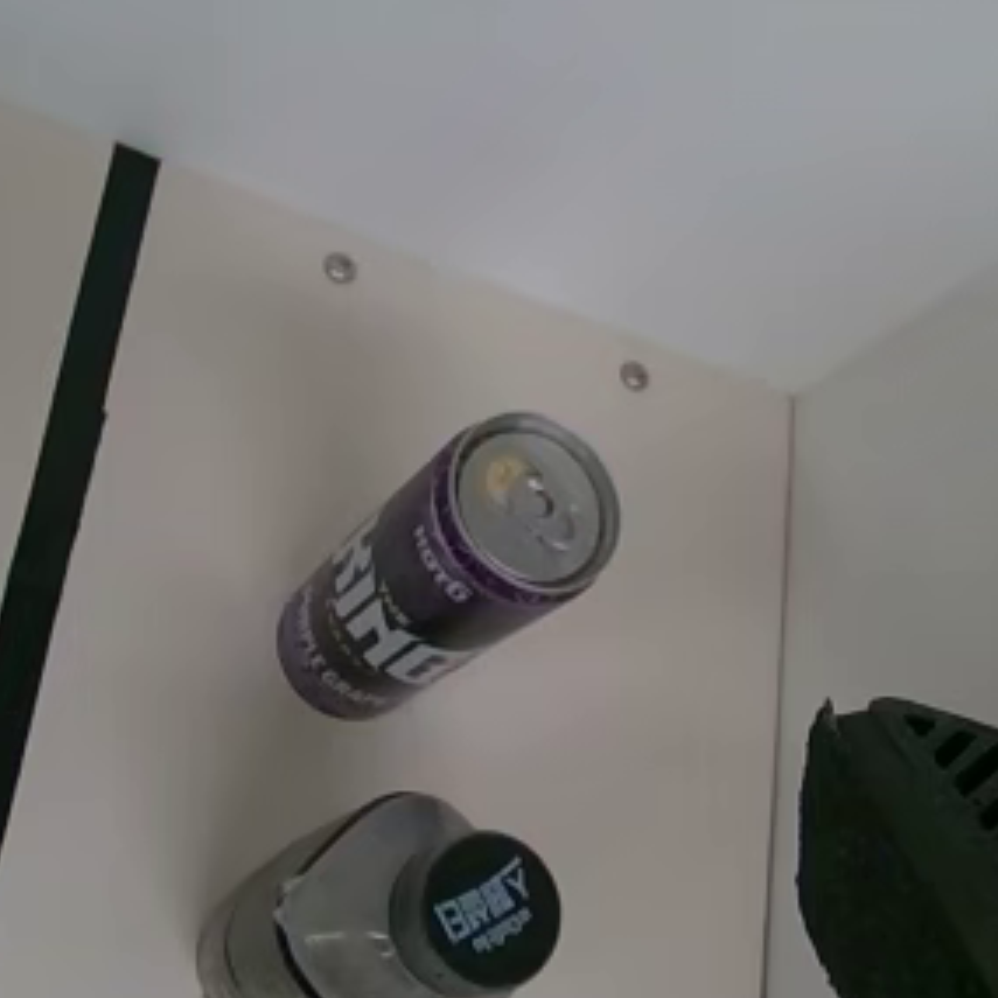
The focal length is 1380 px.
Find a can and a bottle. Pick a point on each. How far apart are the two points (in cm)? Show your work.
Can: pixel (495, 534), depth ~ 38.1 cm
Bottle: pixel (372, 947), depth ~ 35.0 cm
Gap in the image plane ~ 11.2 cm
Depth gap = 38.1 - 35.0 = 3.1 cm
Total distance = sqrt(gap in the image plane**2 + depth gap**2) = sqrt(11.2**2 + 3.1**2) = 11.6 cm
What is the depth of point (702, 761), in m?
0.571
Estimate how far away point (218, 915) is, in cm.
45.7
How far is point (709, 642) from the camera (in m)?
0.588
